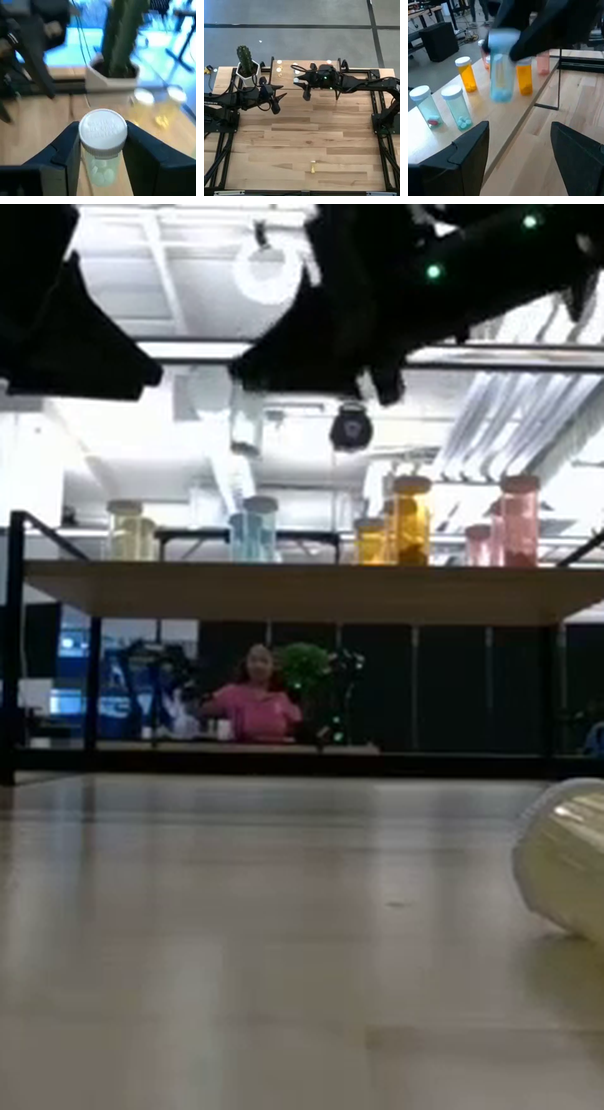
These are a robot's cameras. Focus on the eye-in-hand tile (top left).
the white cap at (102, 129) width across: 1.0 in.
the white cap at (102, 129) depth value: 3.6 in.
